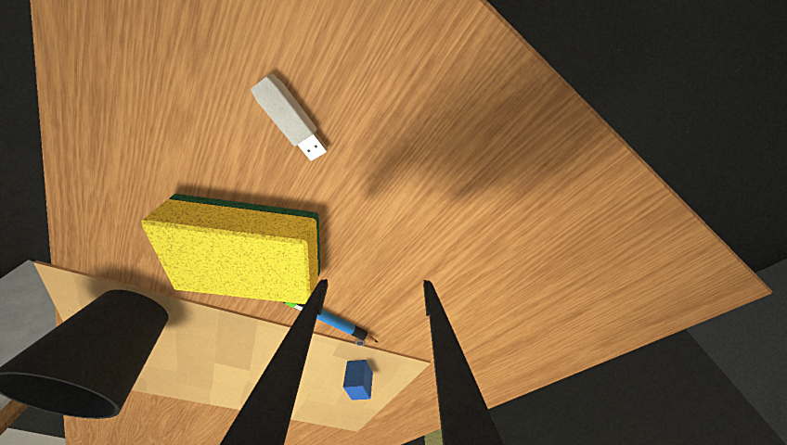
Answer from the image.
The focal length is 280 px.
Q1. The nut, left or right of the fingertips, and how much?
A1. 2.6 cm left

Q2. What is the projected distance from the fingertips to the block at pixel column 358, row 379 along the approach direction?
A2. ~4.2 cm

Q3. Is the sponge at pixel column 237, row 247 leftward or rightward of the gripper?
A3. left

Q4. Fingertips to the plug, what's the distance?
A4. ~9.8 cm

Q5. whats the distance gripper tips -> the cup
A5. ~22.9 cm

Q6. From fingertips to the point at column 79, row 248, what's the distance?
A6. ~25.4 cm

